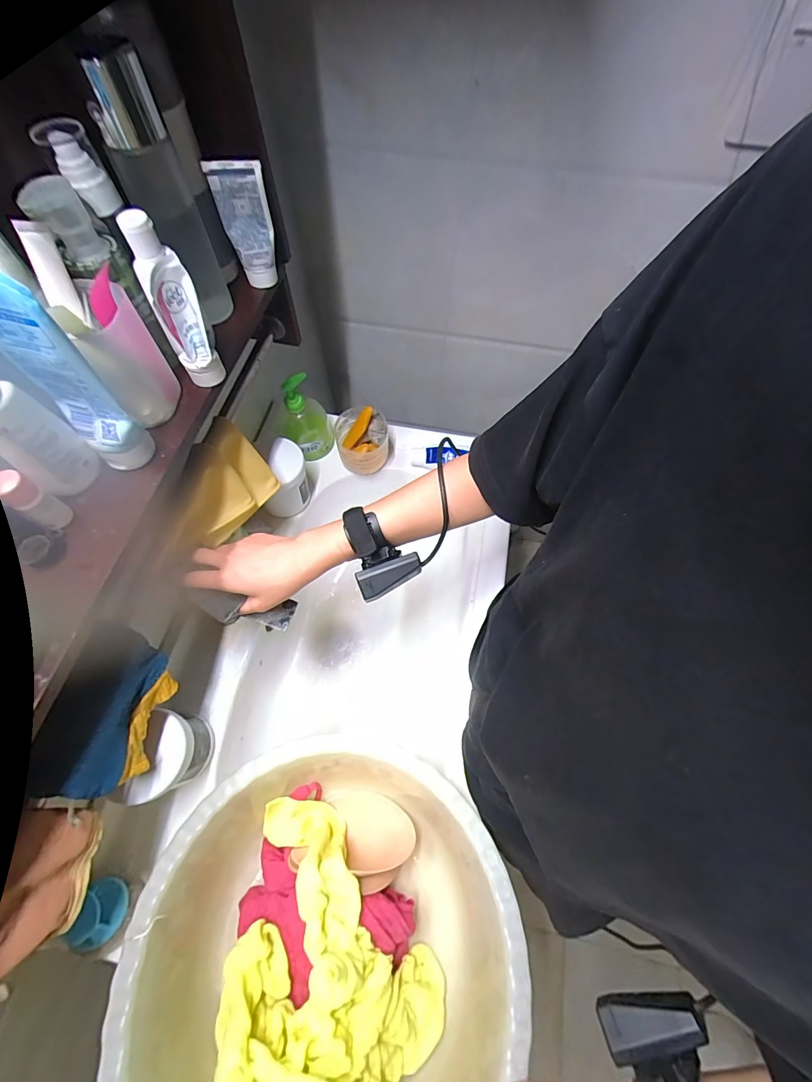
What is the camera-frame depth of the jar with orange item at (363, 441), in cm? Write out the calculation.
Opposite edges: (365, 406), (365, 475)
Physical size across the line of sight ~ 11.9 cm
Size in the image = 475 - 406 = 69 px
Focal length ~ 410 px
Distance = focal length * physical size / size in the image = 410 * 11.9 / 69 = 70.7 cm
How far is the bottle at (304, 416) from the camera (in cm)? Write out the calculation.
Opposite edges: (283, 382), (323, 458)
Physical size across the line of sight ~ 14.5 cm
Size in the image = sqrt((323 - 283)**2 + (458 - 382)**2) = 86 px
Distance = focal length * physical size / size in the image = 410 * 14.5 / 86 = 69.1 cm
